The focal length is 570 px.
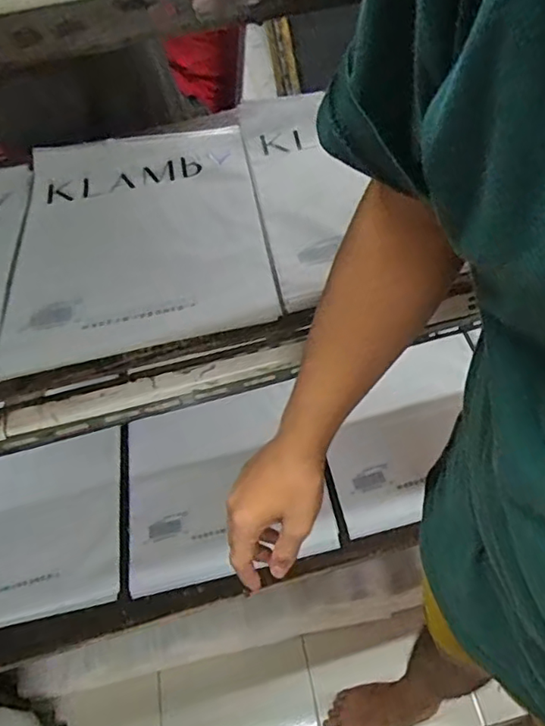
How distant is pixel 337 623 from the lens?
111.2 cm

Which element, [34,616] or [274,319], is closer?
[274,319]

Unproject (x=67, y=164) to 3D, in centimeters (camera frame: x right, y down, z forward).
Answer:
(-27.5, -26.8, 79.3)

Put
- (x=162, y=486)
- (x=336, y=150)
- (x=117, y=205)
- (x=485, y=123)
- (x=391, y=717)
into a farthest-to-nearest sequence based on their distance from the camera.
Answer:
(x=391, y=717)
(x=162, y=486)
(x=117, y=205)
(x=336, y=150)
(x=485, y=123)

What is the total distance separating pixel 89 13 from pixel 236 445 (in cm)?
68.9

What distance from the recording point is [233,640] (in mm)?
1087

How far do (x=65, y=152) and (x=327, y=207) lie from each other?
1.226 ft

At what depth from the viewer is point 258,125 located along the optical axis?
0.793 meters

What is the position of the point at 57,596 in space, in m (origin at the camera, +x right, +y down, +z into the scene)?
(-0.293, 0.320, 0.812)

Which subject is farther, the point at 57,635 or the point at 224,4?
the point at 57,635

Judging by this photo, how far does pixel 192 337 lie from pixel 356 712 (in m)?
0.810

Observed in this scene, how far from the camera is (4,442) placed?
561mm

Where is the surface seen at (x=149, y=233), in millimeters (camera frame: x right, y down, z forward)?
(-147, -157, 704)

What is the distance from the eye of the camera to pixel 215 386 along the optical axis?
566mm

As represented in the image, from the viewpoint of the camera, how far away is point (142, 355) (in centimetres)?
59.0

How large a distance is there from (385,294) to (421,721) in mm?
946

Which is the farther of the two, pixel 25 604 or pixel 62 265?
pixel 25 604

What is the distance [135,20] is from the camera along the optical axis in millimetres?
317

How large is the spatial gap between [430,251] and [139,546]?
2.140 ft

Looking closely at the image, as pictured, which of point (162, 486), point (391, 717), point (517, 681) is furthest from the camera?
point (391, 717)

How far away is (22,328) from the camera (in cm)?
63.2

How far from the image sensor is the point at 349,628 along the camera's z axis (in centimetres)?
111.4

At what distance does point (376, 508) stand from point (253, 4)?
665 millimetres
